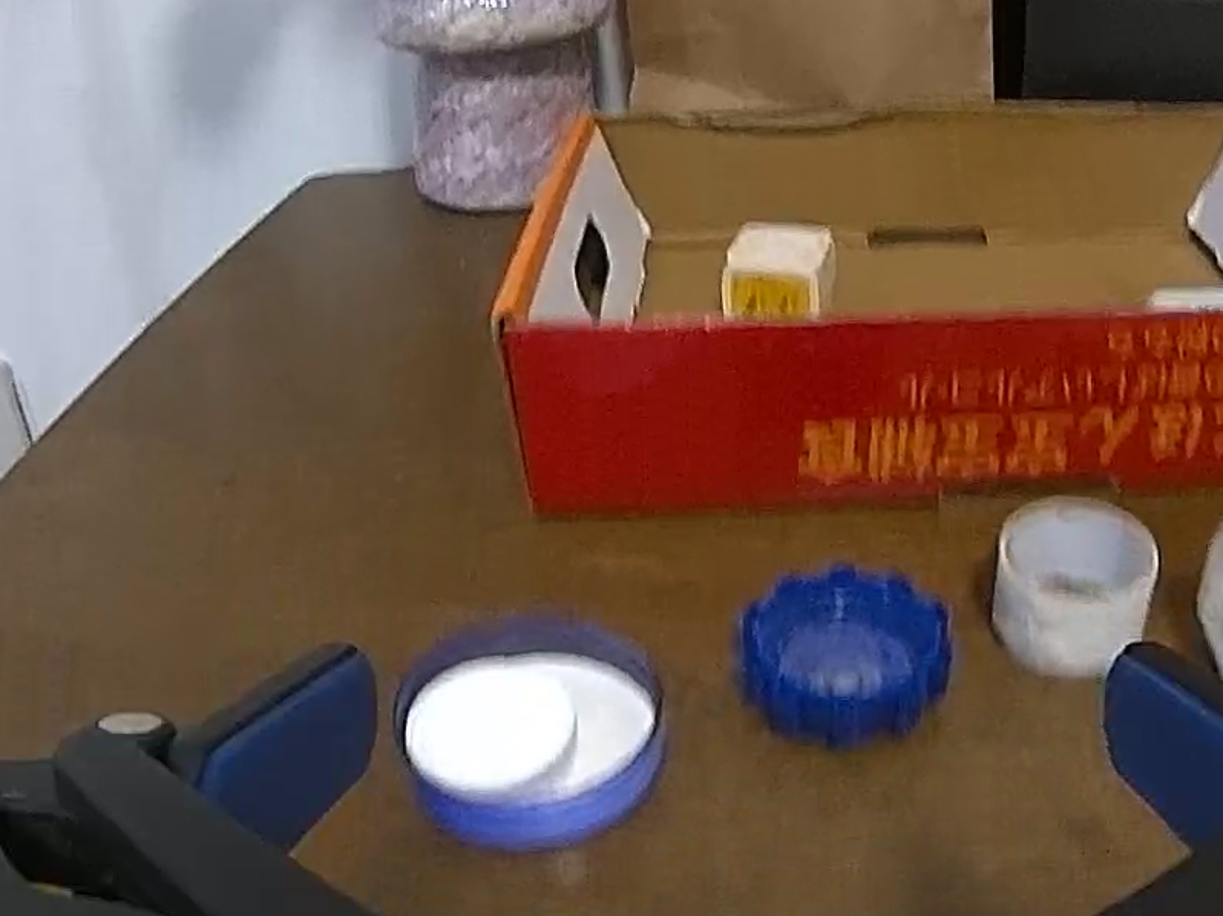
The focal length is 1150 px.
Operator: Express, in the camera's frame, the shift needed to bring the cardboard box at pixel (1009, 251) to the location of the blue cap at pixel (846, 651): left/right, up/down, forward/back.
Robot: 10.6 centimeters to the left, 13.3 centimeters down, 27.0 centimeters back
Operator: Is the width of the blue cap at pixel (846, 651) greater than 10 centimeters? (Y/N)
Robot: N
